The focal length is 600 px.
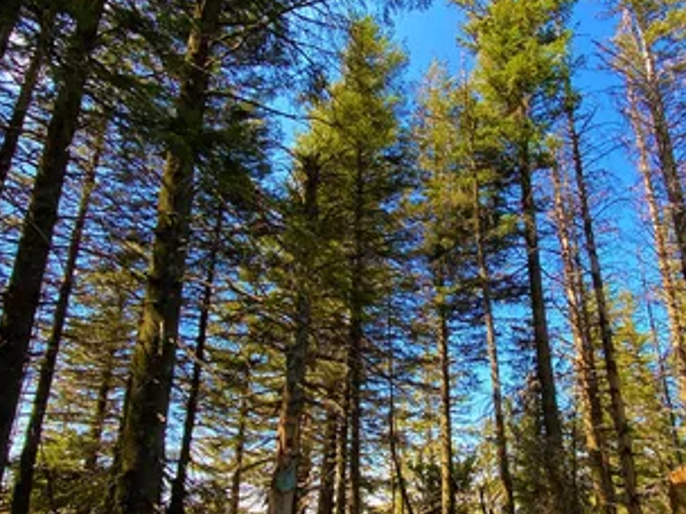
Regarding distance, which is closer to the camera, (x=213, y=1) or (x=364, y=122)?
(x=213, y=1)

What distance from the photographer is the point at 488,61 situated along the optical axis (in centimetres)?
1192

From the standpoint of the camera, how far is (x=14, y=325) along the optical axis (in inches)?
280

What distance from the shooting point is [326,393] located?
11.1 m

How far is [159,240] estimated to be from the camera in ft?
21.5

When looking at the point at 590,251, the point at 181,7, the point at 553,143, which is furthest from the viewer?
the point at 590,251

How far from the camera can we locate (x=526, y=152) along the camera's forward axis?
1198cm

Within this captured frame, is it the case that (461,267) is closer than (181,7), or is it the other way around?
(181,7)

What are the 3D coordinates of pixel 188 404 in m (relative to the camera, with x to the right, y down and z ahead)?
(-3.24, 3.24, 13.59)

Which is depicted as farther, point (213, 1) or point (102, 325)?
point (102, 325)

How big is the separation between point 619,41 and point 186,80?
9924 mm

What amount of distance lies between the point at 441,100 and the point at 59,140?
8.76 m

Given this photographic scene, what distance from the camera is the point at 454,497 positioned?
13.7m

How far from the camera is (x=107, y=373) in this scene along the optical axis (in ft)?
48.1

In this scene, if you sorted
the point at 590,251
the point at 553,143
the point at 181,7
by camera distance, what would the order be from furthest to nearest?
the point at 590,251 > the point at 553,143 > the point at 181,7

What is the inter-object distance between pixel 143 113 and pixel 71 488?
10.1 meters

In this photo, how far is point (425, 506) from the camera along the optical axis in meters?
14.5

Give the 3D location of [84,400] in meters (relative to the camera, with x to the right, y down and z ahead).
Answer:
(-6.48, 3.73, 16.51)

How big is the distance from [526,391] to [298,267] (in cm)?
529

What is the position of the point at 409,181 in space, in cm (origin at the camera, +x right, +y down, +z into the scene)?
(164, -175, 1395)

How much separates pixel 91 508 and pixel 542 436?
8745 millimetres

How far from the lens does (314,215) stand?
991 centimetres

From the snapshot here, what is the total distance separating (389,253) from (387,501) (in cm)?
932
